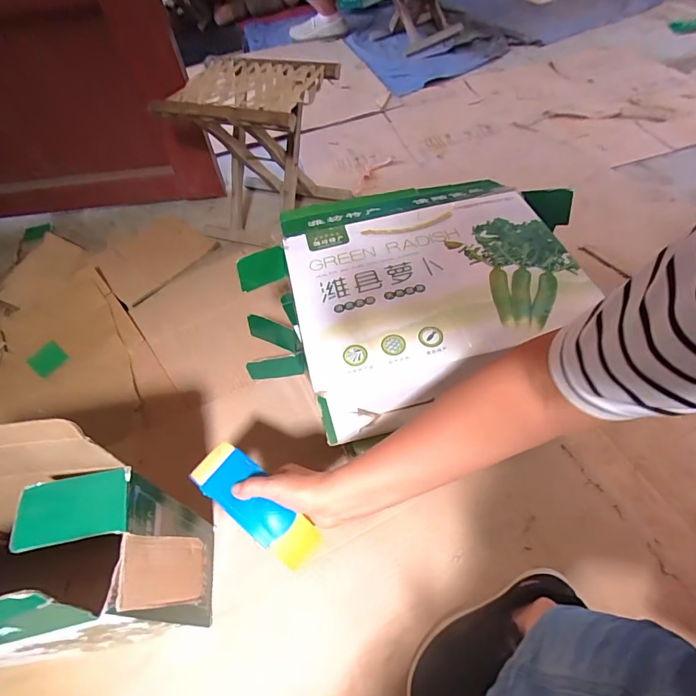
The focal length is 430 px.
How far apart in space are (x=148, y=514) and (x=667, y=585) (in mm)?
659

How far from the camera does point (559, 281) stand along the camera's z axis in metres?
0.51

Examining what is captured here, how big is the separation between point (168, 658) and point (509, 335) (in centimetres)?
60.6

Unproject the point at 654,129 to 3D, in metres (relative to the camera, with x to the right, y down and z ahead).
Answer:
(0.856, -0.609, 1.198)

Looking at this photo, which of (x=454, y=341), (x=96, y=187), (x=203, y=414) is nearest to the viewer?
(x=454, y=341)

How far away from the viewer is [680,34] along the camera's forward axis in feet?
5.31

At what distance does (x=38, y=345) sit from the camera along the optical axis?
934mm

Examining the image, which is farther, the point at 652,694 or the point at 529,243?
the point at 529,243

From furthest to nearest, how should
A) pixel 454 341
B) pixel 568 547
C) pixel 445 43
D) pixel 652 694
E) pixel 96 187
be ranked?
pixel 445 43
pixel 96 187
pixel 568 547
pixel 454 341
pixel 652 694

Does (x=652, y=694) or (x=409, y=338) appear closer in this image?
(x=652, y=694)

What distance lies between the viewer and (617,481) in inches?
25.48

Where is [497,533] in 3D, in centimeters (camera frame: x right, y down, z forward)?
(21.7, 26.8, 62.1)

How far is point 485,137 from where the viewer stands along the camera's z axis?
1.27 metres

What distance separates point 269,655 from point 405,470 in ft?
1.26

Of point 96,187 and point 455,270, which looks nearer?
point 455,270

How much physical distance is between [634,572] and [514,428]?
420 millimetres

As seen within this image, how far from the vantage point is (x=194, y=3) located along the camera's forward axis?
1.79 meters

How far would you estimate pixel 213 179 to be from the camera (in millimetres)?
1143

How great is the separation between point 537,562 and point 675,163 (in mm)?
1091

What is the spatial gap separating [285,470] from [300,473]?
0.02 m

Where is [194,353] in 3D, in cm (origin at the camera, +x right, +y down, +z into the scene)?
(-30.9, 1.2, 86.6)

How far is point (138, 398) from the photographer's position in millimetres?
809

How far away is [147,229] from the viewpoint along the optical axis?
1126 mm
